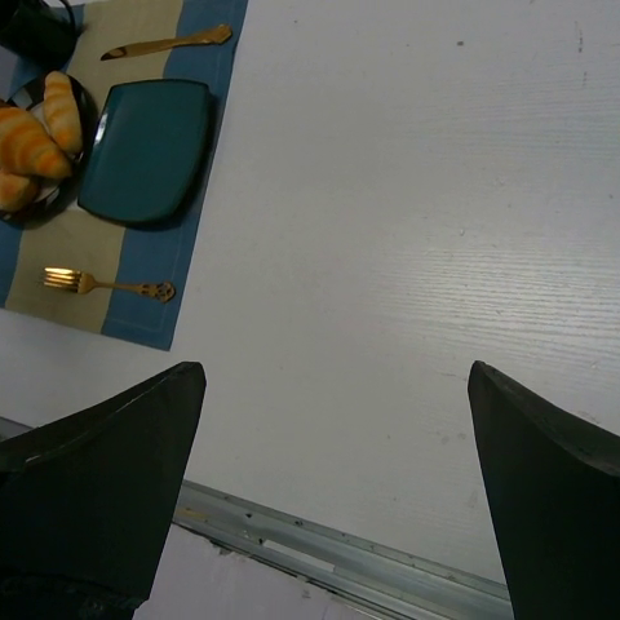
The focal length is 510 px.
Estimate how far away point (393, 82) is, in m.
0.520
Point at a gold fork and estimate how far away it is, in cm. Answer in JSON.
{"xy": [74, 280], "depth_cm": 64.4}
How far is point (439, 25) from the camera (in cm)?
51.0
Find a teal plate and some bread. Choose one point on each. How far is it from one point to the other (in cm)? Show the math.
Teal plate: at (151, 134), depth ~ 61.8 cm
Bread: at (62, 116), depth ~ 63.9 cm
Difference in the image plane ~ 12.8 cm
Depth difference = 63.9 - 61.8 = 2.1 cm
Total distance = sqrt(difference in the image plane**2 + depth difference**2) = sqrt(12.8**2 + 2.1**2) = 13.0 cm
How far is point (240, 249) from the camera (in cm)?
55.8
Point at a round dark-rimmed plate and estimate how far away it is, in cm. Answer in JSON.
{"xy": [56, 194], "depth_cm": 67.3}
